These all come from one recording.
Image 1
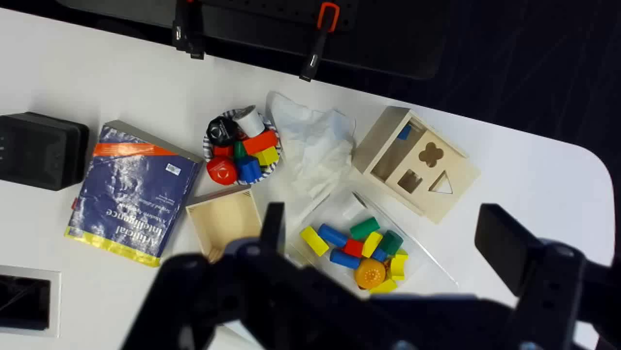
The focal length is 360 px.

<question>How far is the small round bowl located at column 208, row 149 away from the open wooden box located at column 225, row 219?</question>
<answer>About 0.160 metres.</answer>
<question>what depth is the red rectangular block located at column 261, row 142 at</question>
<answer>About 0.664 metres.</answer>
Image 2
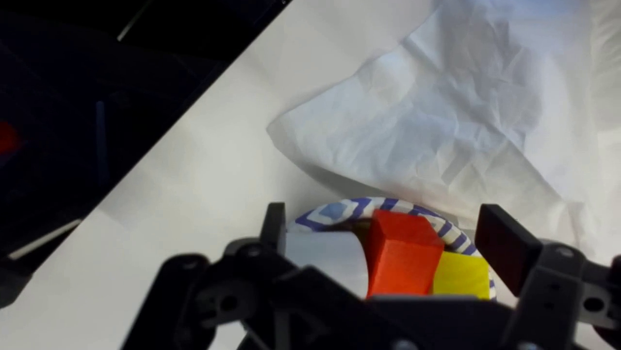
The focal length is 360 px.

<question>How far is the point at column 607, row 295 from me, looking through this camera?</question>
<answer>About 0.111 metres.</answer>
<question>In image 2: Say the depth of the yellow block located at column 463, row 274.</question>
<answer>About 0.184 metres.</answer>
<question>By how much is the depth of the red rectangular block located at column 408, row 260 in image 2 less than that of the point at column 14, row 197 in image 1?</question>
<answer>0.539 metres.</answer>
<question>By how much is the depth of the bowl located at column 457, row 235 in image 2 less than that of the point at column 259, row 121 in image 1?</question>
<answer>0.448 metres.</answer>
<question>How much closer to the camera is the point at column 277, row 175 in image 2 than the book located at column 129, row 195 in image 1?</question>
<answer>0.431 metres.</answer>
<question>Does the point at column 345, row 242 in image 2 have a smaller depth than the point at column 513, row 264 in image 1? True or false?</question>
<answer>False.</answer>
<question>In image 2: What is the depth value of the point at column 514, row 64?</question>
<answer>About 0.175 metres.</answer>
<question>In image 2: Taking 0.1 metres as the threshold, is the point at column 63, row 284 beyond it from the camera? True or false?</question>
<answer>True.</answer>
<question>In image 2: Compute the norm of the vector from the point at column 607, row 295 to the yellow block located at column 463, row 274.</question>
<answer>About 0.075 metres.</answer>
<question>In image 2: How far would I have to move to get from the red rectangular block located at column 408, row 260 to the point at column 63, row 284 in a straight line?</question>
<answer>About 0.241 metres.</answer>
